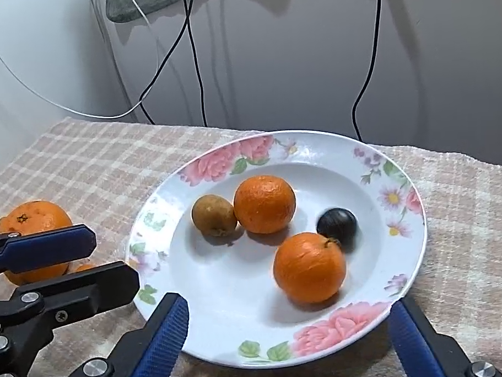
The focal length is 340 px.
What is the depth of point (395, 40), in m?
0.352
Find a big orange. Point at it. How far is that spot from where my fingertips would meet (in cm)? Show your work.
Where the fingertips would meet: pixel (289, 306), depth ≈ 12.9 cm
Big orange: pixel (309, 260), depth ≈ 16.4 cm
Forward = object depth − fingertip depth = 16.4 − 12.9 = 3.5 cm
Right of the fingertips ≈ 1.0 cm
Down from the fingertips ≈ -1.3 cm
Total distance = √(forward² + right² + down²) = √(3.5² + 1.0² + (-1.3)²) = 3.9 cm
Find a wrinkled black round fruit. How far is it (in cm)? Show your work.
Position in the image: (337, 223)
Edges: (321, 215), (356, 235)
Apparent span = √((356 − 321)² + (235 − 215)²) = 40 px
Actual span ≈ 2.4 cm
Distance from the camera = focal length × actual span ÷ apparent span = 340 × 2.4 ÷ 40 = 20.4 cm
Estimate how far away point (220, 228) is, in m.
0.216
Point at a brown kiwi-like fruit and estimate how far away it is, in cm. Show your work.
Position in the image: (215, 218)
Edges: (206, 194), (220, 236)
Apparent span = √((220 − 206)² + (236 − 194)²) = 44 px
Actual span ≈ 2.9 cm
Distance from the camera = focal length × actual span ÷ apparent span = 340 × 2.9 ÷ 44 = 22.4 cm
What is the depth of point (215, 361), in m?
0.136
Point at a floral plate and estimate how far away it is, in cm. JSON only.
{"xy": [242, 320], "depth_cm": 17.3}
